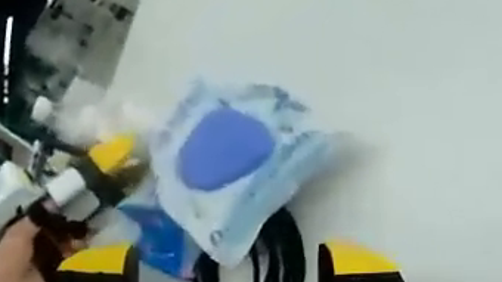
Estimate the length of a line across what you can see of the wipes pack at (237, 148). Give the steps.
Physical size ≈ 12.8 cm
Opposite edges: (175, 220), (286, 93)
Apparent size = √((286 - 175)² + (220 - 93)²) = 169 px
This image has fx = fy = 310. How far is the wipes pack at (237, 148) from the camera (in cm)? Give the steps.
Distance = focal length × physical size / apparent size = 310 × 12.8 / 169 = 23.5 cm
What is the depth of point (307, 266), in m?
0.18
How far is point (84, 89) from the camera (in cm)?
213.8
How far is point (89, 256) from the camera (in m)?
0.09
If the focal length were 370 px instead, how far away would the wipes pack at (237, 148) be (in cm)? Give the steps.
Distance = focal length × physical size / apparent size = 370 × 12.8 / 169 = 28.0 cm
